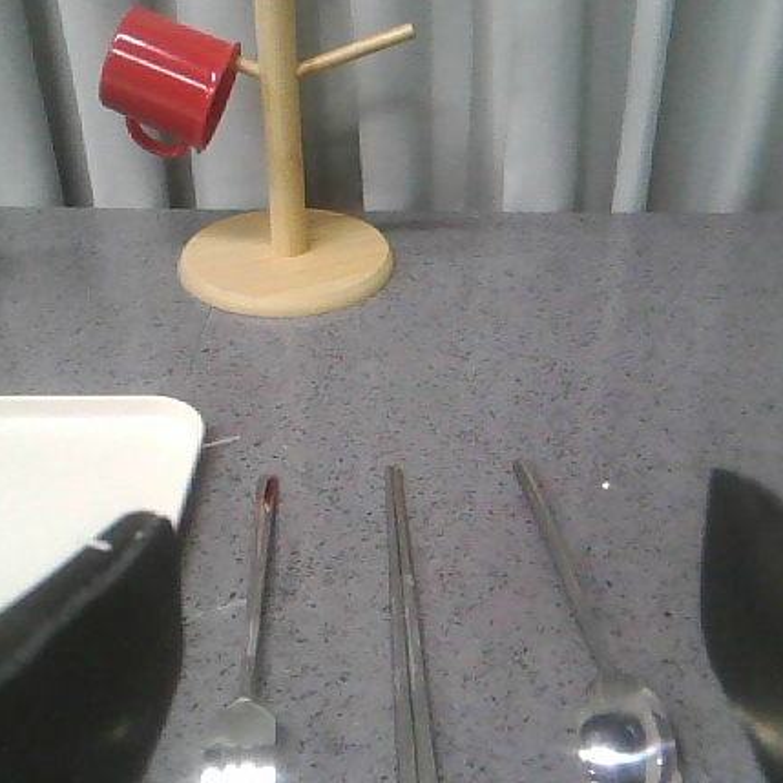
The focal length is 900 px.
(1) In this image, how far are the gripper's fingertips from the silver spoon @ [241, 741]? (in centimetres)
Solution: 25.2
